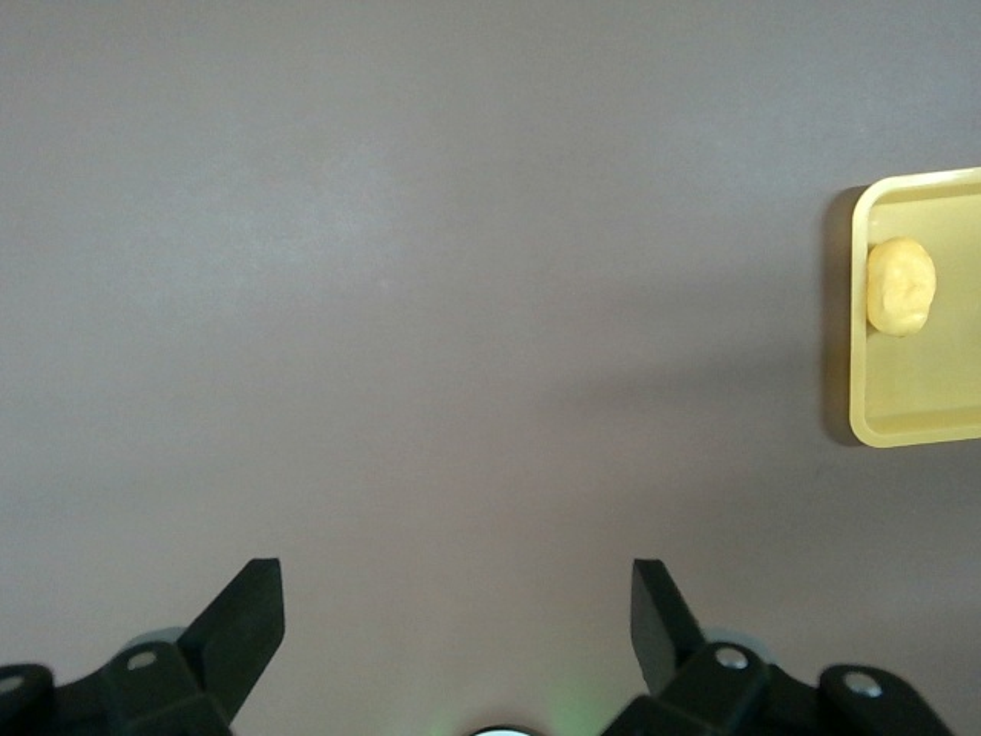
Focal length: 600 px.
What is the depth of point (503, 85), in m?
0.554
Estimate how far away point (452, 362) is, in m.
0.607
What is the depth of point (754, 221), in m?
0.574
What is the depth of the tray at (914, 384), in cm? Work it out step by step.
Real size ≈ 26.3 cm
Edges: (915, 175), (915, 443)
Size in pixels = 443 - 175 = 268 px
Depth = focal length × real size / size in pixels = 600 × 26.3 / 268 = 58.9 cm
